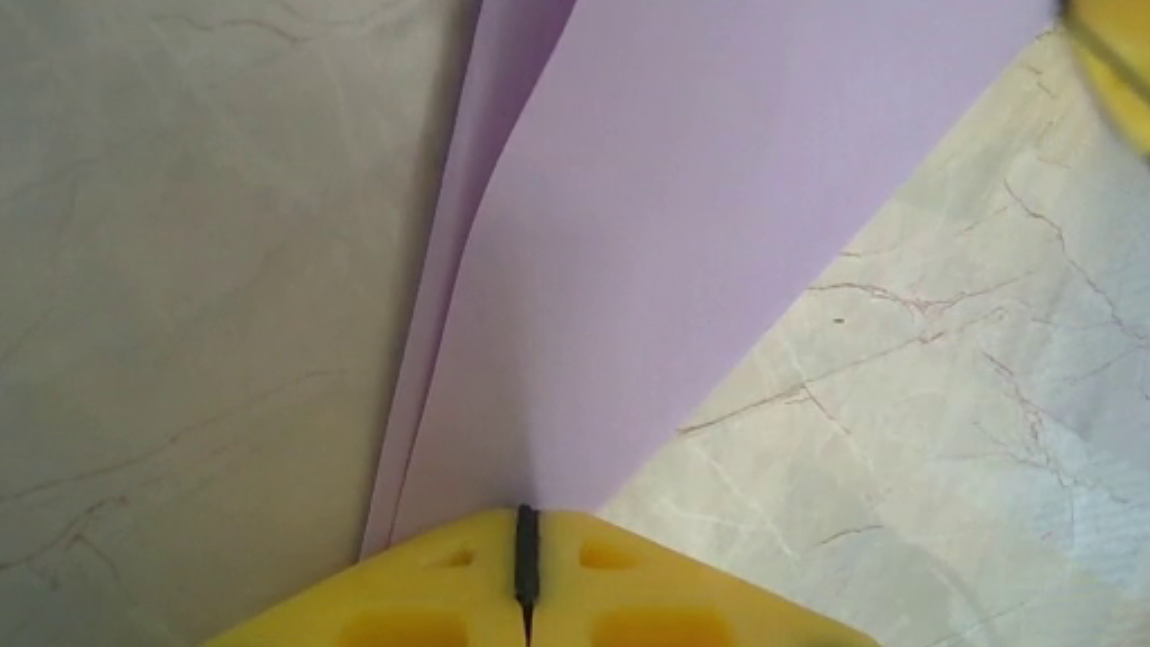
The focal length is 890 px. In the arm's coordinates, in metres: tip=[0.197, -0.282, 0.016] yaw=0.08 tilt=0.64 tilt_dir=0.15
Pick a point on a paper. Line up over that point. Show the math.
Paper: at (713, 135)
Where the gripper would land: (513, 547)
Offset right in the image ≈ 0.024 m
Offset up in the image ≈ 0.041 m
Image right, in the arm's axes = (cos(yaw), sin(yaw)) = (cos(0.08), sin(0.08)) = (0.997, 0.080)
Image up, in the arm's axes = (-sin(yaw), cos(yaw)) = (-0.080, 0.997)
Move = offset right · image right + offset up · image up = 0.024 · (0.997, 0.080) + 0.041 · (-0.080, 0.997) = (0.021, 0.043) m
Target = tip + move = (0.197, -0.282) + (0.021, 0.043) = (0.218, -0.239) m
Length of the move = √(0.021² + 0.043²) = 0.048 m
Already lined up (within 0.02 m)? 0.048 ≥ 0.02, so no
